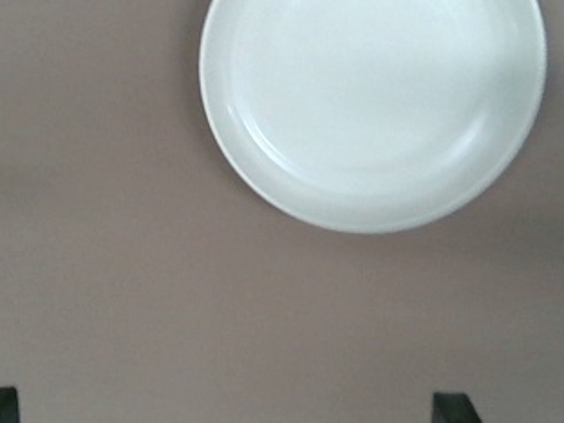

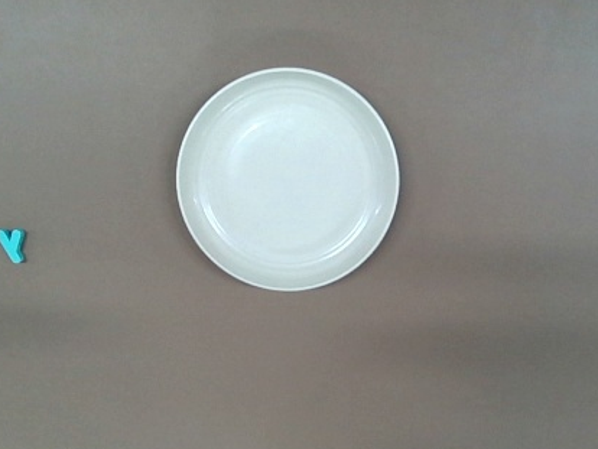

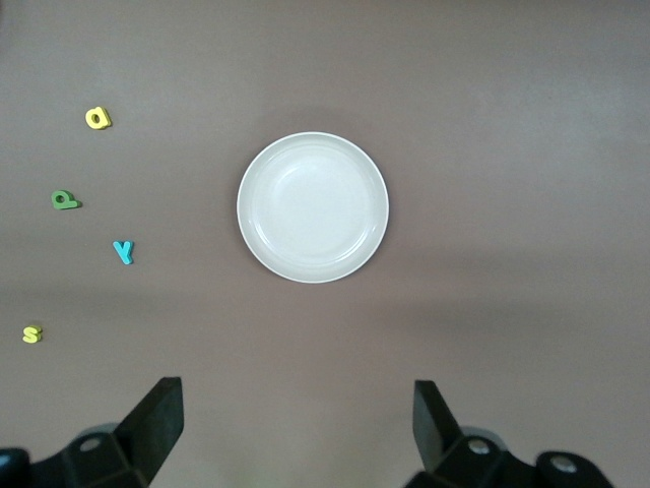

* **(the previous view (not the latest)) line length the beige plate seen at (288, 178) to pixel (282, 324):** 14.4 cm
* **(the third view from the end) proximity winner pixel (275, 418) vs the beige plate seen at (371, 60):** the beige plate seen at (371, 60)
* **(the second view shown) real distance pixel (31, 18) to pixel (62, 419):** 38.9 cm
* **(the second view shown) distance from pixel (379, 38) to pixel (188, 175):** 20.7 cm
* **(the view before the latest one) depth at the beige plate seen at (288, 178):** 52.0 cm
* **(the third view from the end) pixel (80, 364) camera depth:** 50.4 cm
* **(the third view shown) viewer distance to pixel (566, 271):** 55.8 cm
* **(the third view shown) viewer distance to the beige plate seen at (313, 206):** 53.2 cm
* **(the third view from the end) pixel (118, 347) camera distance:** 49.8 cm
